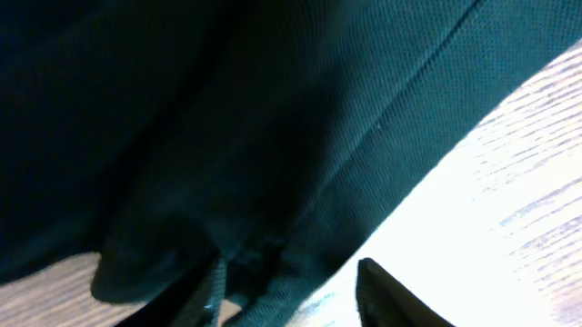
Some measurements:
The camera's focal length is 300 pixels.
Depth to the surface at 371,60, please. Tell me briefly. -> 0.069 meters, roughly.
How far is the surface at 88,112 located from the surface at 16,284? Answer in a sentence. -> It's about 0.074 meters.
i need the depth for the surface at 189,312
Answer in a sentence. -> It's 0.065 meters away.
